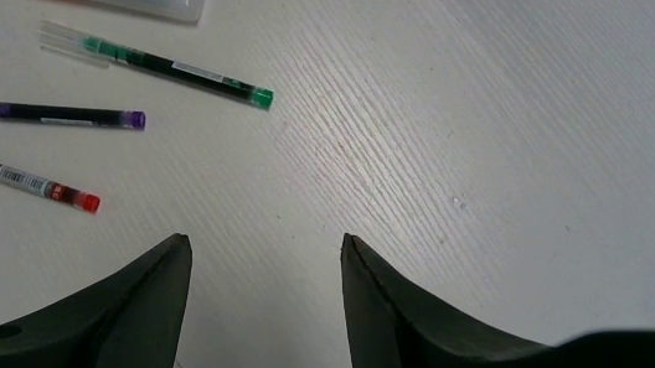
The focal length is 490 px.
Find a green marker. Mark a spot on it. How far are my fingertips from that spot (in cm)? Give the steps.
Where the fingertips would meet: pixel (265, 247), depth ≈ 14.9 cm
Green marker: pixel (57, 37), depth ≈ 28.4 cm
Ahead = object depth − fingertip depth = 28.4 − 14.9 = 13.5 cm
Right of the fingertips ≈ -12.8 cm
Down from the fingertips ≈ -10.8 cm
Straight-line distance = √(ahead² + right² + down²) = √(13.5² + (-12.8)² + (-10.8)²) = 21.5 cm
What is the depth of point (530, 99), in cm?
27.1
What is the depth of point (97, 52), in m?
0.279
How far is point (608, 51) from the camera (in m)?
0.272
